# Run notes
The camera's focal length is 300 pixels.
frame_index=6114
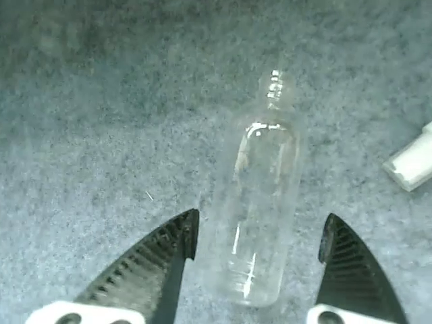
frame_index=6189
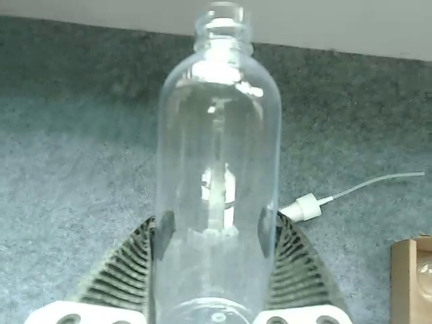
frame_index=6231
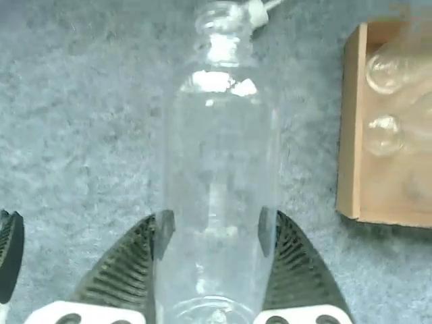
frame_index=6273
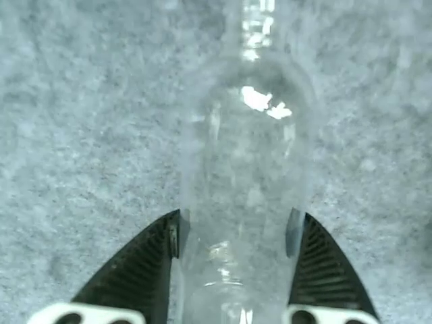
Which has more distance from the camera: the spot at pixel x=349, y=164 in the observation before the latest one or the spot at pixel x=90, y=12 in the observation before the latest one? The spot at pixel x=90, y=12 in the observation before the latest one.
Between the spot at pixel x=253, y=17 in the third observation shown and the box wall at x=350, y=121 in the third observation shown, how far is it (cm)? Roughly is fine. Around 12 cm.
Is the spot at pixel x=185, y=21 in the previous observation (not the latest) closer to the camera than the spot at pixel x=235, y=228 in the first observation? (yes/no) No.
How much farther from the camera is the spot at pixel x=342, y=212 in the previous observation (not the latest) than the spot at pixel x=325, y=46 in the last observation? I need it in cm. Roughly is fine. 15 cm.
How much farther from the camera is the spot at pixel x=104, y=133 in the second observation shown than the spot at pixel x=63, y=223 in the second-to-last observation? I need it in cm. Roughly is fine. 8 cm.
